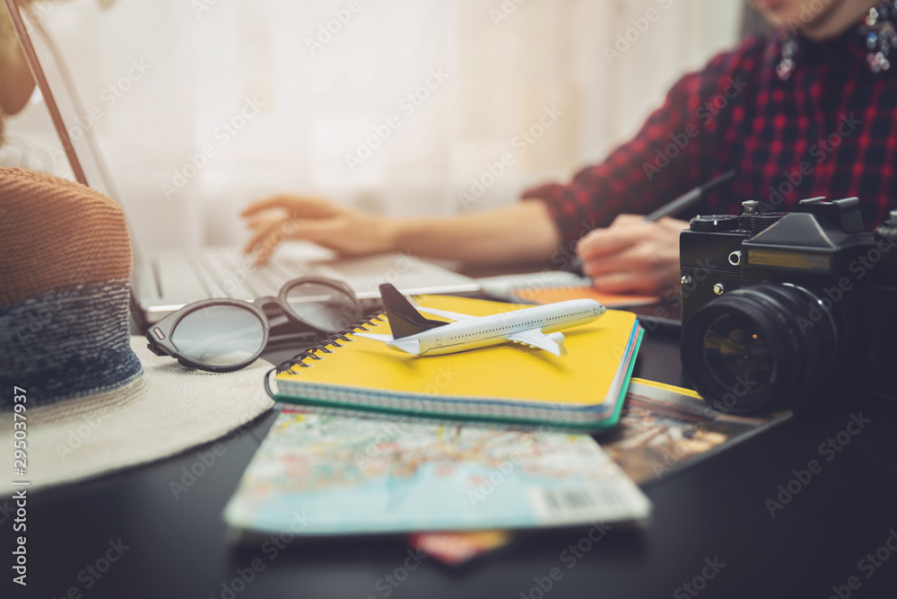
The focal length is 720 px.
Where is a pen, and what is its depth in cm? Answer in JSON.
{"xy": [673, 208], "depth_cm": 60.7}
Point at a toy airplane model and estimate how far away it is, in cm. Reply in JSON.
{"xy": [479, 326], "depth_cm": 35.5}
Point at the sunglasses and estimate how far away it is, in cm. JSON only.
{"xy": [250, 323], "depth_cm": 40.1}
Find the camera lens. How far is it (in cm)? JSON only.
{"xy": [758, 347], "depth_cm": 31.9}
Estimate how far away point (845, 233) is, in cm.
33.7
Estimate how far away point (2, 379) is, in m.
0.30
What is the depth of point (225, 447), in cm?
29.8
